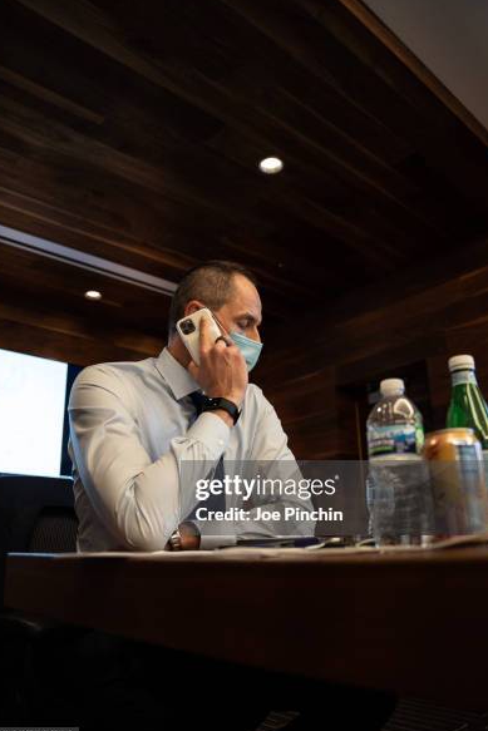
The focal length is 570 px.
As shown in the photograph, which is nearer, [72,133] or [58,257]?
[72,133]

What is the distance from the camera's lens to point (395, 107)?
243 cm

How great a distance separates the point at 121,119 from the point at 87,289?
1.59m

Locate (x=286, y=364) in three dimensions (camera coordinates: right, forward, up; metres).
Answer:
(0.33, 4.46, 0.01)

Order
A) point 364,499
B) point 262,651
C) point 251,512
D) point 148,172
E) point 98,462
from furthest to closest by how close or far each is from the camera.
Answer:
point 148,172, point 364,499, point 251,512, point 98,462, point 262,651

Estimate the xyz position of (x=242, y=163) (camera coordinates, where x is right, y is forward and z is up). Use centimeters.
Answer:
(-1, 275, 97)

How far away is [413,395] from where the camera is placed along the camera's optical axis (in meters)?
3.77

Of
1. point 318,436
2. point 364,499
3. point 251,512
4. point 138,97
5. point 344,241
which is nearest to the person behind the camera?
point 251,512

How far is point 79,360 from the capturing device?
423 centimetres

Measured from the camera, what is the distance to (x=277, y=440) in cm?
153

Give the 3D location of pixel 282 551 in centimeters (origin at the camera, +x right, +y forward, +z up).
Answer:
(4, 53, -17)

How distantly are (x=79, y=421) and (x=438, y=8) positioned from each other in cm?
207

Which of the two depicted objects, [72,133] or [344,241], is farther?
[344,241]

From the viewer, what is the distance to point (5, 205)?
118 inches

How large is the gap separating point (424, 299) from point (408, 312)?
0.44 feet

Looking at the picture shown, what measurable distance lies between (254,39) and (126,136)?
0.74 metres

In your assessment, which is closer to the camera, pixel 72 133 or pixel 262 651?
pixel 262 651

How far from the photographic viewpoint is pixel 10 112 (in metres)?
2.41

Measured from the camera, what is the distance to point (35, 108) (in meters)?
2.39

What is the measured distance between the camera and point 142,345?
179 inches

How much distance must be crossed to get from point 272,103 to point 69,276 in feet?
6.13

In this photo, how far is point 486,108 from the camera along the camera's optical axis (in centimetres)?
256

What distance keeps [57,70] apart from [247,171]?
0.97 meters
